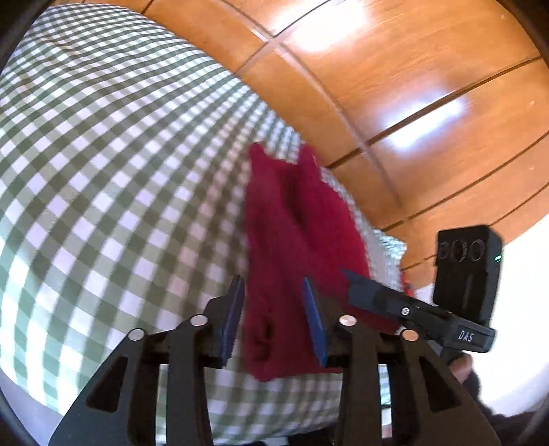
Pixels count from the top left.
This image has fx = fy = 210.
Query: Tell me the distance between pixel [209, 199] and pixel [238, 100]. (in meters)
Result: Looks like 0.270 meters.
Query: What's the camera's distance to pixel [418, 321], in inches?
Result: I'd estimate 4.8 inches.
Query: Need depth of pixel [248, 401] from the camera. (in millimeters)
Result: Close to 139 millimeters.
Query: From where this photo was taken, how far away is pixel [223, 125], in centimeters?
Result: About 29.3 centimeters from the camera.
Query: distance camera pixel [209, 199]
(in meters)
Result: Looks like 0.214 meters.
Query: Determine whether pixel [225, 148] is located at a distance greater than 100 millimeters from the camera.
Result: yes
